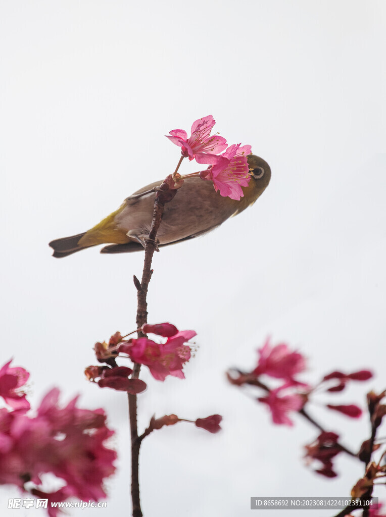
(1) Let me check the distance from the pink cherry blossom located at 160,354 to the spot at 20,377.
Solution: around 2.7 in
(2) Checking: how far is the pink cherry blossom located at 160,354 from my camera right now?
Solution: around 12.6 in
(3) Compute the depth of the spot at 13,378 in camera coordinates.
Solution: around 12.7 in
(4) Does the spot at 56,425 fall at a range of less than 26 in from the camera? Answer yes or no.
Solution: yes
